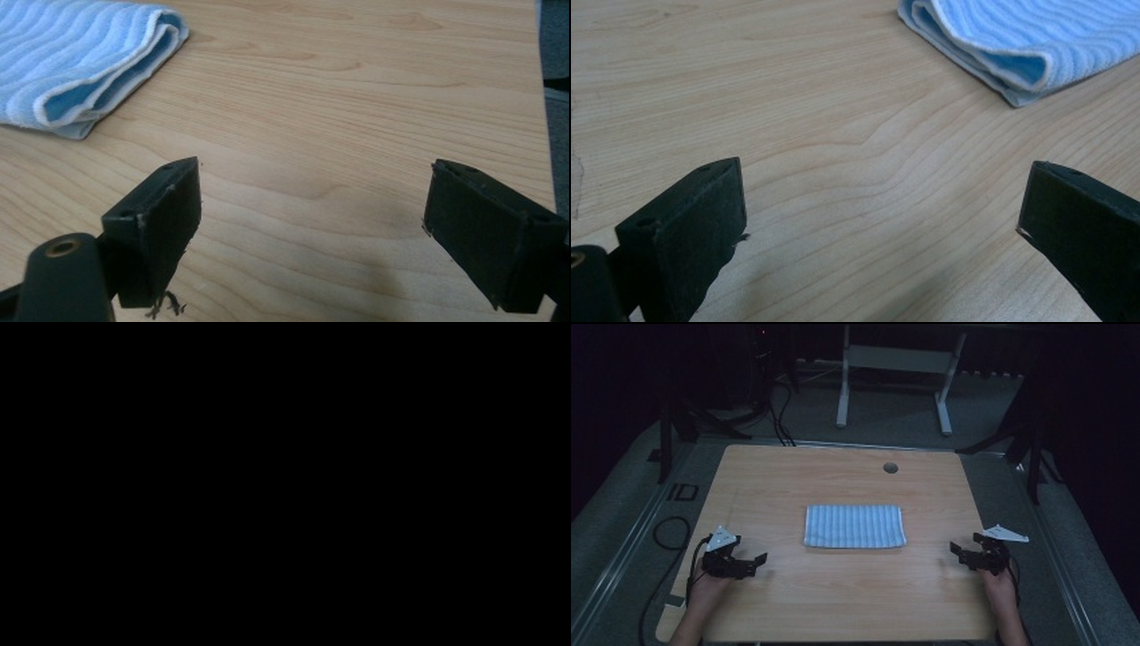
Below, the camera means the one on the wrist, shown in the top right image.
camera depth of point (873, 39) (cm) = 21
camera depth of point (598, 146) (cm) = 13
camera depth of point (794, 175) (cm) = 14
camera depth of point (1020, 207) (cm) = 14
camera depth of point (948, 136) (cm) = 16
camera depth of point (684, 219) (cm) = 6
